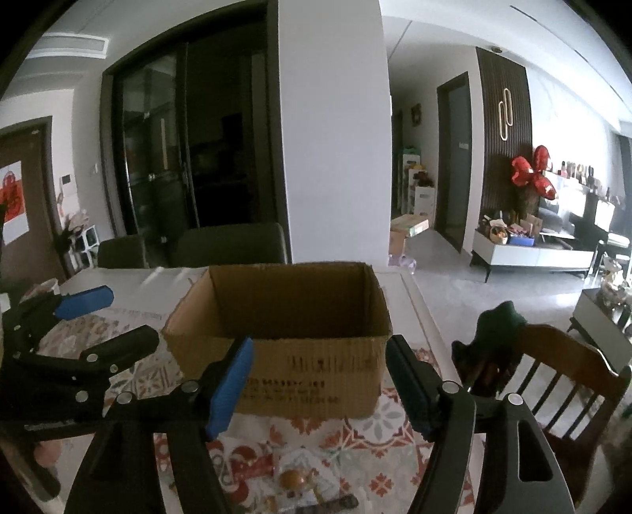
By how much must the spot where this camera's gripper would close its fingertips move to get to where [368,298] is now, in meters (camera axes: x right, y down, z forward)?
(0.065, -0.001, 0.196)

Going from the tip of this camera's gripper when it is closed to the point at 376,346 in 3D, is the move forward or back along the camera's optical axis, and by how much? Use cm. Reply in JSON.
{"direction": "forward", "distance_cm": 7.2}

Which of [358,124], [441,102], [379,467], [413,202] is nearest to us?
[379,467]

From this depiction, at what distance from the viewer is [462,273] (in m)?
2.102

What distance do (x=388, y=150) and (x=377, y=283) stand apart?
1.178m

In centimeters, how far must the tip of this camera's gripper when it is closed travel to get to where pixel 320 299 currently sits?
22.1

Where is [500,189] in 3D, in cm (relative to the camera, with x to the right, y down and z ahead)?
(179.3, -82.3, 182.4)

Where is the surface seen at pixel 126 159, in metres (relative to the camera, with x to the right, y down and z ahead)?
(-1.549, -0.898, 1.328)

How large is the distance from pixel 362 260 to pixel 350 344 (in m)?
1.330

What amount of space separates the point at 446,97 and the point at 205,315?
3.615 meters

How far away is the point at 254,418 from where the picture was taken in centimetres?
27.5

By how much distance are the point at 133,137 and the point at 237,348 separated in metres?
2.117

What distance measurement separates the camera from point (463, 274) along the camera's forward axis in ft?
6.789

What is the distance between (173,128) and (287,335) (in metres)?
1.699

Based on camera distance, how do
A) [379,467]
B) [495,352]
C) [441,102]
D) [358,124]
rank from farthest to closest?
[441,102] > [358,124] > [495,352] > [379,467]

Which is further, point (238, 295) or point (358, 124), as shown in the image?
point (358, 124)

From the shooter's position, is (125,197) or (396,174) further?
(396,174)

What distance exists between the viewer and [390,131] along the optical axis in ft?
3.719

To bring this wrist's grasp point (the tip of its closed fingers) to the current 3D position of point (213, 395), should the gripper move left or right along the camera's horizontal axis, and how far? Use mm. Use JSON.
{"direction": "left", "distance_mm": 39}

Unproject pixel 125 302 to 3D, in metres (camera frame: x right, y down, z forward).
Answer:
(-0.557, 0.086, 0.530)

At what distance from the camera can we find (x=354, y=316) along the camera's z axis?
14.27 inches

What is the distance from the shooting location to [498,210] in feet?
6.270

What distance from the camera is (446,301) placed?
1.716 meters

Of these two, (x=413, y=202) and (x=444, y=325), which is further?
(x=413, y=202)

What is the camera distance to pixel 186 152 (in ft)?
4.342

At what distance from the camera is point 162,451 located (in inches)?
8.06

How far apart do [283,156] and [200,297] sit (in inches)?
45.16
